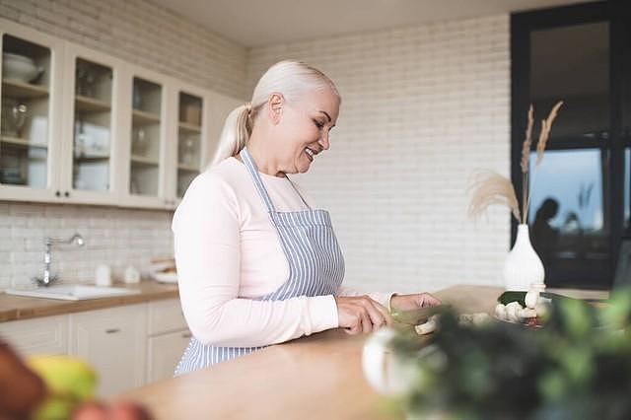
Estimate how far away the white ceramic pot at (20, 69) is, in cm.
317.8
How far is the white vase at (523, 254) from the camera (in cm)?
267.6
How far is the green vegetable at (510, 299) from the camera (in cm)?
196.5
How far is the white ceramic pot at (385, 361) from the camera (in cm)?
85.4
